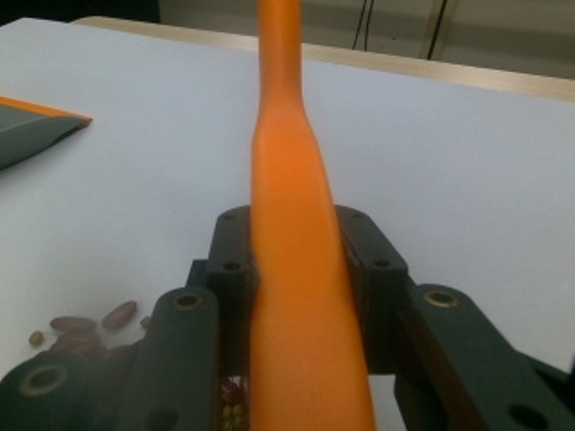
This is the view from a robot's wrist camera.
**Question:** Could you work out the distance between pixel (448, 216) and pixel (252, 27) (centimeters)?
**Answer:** The distance is about 138.5 cm.

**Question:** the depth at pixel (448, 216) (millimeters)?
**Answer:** About 209 mm from the camera.

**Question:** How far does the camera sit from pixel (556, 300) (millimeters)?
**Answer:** Depth: 172 mm.

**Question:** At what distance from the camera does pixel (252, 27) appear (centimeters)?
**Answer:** Maybe 139.7 cm.

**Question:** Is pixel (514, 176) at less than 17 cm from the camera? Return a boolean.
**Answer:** false

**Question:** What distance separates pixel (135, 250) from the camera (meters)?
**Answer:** Roughly 0.181 m from the viewpoint.

